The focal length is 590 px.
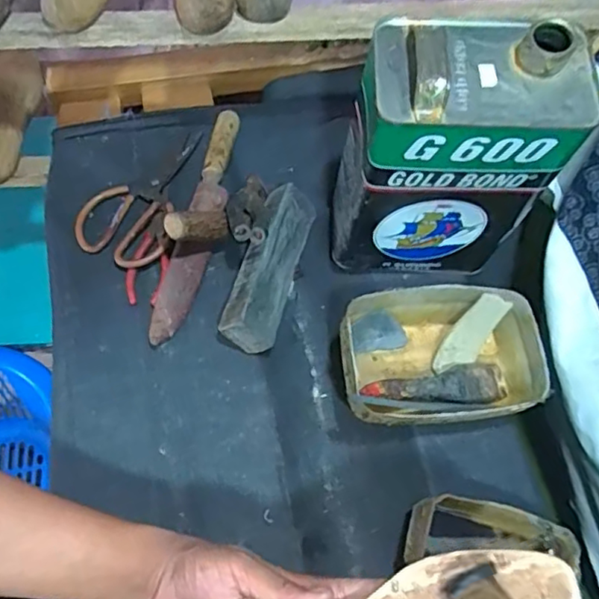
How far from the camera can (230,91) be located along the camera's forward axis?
78.7cm

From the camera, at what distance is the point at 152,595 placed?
0.396 meters

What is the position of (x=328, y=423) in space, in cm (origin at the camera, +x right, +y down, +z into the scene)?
(2.9, 13.4, 63.5)

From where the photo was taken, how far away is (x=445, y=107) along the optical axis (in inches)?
18.02

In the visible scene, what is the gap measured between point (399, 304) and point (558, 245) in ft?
0.857

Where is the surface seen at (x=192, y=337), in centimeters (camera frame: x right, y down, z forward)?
(-11.6, 4.1, 61.6)

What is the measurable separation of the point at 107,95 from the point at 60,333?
0.335 metres

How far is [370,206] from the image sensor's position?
555 millimetres

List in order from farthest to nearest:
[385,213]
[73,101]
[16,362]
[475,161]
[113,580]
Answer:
[16,362] > [73,101] > [385,213] > [475,161] > [113,580]

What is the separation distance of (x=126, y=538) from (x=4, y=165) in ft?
1.638

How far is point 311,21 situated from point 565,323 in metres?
0.460

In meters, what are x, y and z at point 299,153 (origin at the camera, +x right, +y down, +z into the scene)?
(-0.003, -0.181, 0.746)

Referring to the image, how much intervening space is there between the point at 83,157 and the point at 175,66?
171mm

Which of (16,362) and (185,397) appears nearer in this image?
(185,397)

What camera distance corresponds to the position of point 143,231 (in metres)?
0.652

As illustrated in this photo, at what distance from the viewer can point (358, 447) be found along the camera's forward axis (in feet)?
2.028

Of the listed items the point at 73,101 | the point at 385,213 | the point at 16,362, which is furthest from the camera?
the point at 16,362

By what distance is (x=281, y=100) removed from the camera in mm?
770

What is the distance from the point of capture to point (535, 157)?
491 millimetres

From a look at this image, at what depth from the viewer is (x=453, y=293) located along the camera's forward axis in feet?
1.981

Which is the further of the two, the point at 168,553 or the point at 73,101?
the point at 73,101

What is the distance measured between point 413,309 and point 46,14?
44.6 centimetres

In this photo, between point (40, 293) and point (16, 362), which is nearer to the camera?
point (16, 362)
